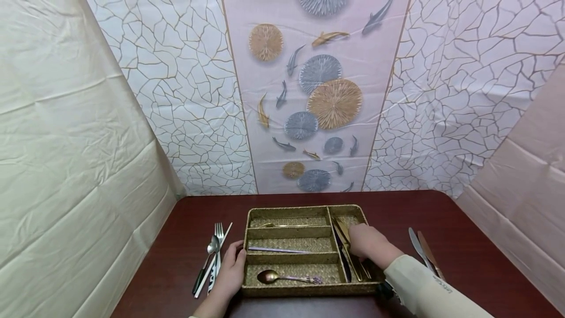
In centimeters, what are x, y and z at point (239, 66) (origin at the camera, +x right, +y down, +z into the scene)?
(-9.4, -25.1, 52.6)

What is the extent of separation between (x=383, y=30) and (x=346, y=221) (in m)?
0.58

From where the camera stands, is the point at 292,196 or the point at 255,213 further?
the point at 292,196

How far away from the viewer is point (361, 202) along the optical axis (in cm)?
74.6

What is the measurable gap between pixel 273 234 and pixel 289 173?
0.758 ft

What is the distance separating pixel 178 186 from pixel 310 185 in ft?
1.65

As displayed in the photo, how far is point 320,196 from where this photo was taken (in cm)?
79.3

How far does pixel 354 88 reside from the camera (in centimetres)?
56.3

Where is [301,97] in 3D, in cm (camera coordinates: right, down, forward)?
(6.3, -18.4, 57.8)

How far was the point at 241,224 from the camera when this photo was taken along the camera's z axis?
701mm

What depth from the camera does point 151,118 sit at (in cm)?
60.0

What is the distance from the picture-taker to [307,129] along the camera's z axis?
634 mm

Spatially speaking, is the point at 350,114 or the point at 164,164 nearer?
the point at 350,114

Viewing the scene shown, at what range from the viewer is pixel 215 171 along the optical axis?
73.9cm

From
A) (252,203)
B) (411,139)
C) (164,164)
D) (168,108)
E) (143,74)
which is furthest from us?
(252,203)

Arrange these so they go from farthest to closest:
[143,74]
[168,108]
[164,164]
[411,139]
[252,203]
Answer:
1. [252,203]
2. [164,164]
3. [411,139]
4. [168,108]
5. [143,74]

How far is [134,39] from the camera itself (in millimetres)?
487

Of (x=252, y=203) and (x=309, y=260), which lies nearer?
(x=309, y=260)

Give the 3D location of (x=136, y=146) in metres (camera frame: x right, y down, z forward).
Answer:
(-0.383, -0.038, 0.579)

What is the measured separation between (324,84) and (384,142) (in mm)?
287

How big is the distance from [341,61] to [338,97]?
97 millimetres

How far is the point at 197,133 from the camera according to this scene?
0.64 m

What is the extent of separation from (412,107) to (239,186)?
617 mm
